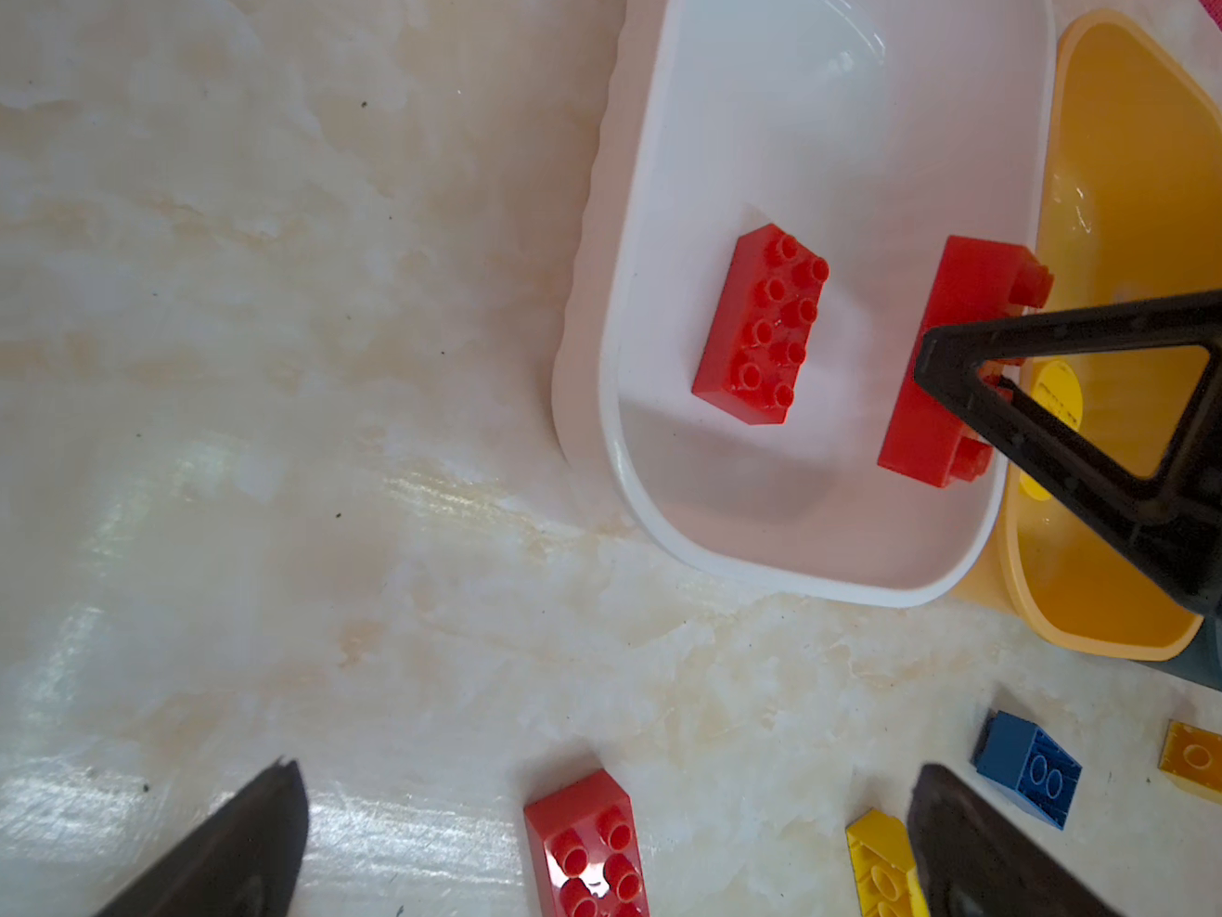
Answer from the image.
Is it false or true that the red lego located at (745, 378) lies on the side of the yellow brick located at (1209, 765) opposite the right?
Answer:
true
Would a hand coming straight in from the right edge of the frame pass the red lego located at (745, 378)'s horizontal position before reaching the yellow brick located at (1209, 765)'s?
Answer:
no
Which direction should the yellow brick located at (1209, 765) be pushed, away from the camera or toward the camera, so it ends up the same distance from the lens as the red lego located at (745, 378)?
Answer:
toward the camera
Would the yellow brick located at (1209, 765) need a longer hook than the red lego located at (745, 378) to pull it in to the camera?
Answer:
yes
